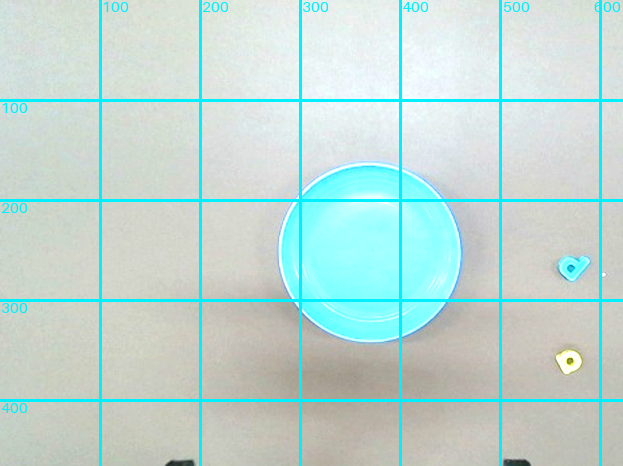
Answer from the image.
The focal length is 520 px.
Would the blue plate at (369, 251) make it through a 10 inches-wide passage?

Yes.

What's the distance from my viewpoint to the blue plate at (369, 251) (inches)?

About 22.9 inches.

